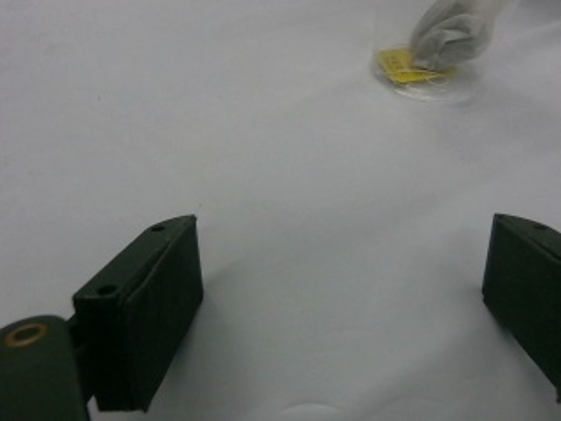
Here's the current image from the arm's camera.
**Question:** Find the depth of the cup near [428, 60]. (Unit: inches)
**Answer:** 6.2 inches

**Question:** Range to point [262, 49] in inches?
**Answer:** 7.3 inches

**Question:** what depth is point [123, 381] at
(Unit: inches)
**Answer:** 2.6 inches

